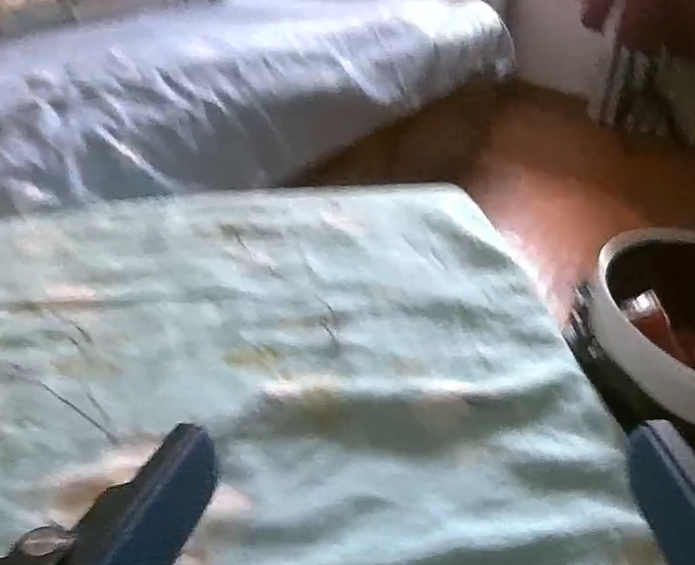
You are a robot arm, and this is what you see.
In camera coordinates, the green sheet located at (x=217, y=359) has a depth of 0.33 metres.
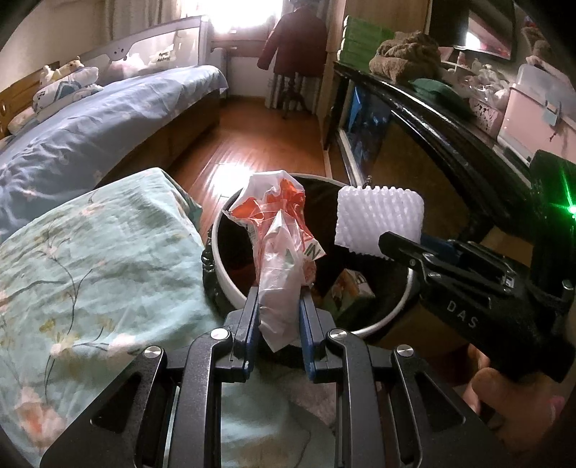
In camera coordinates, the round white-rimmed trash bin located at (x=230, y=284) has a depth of 0.16 metres.
